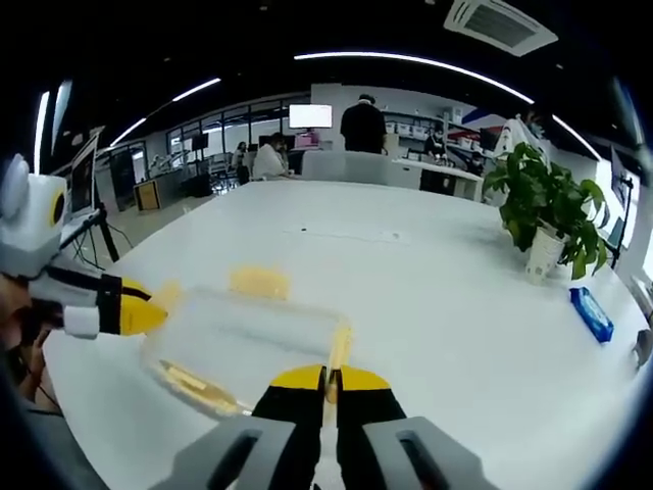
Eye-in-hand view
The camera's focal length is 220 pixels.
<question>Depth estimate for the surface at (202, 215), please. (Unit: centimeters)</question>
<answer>59.9 centimeters</answer>
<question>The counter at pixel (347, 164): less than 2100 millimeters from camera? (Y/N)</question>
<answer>Y</answer>
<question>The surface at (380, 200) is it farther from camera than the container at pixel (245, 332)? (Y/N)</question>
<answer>Y</answer>
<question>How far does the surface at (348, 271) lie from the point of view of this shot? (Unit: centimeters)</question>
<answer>34.8 centimeters</answer>
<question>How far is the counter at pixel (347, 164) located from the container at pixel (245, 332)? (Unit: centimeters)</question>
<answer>95.3 centimeters</answer>
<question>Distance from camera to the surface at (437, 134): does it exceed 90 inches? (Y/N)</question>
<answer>Y</answer>
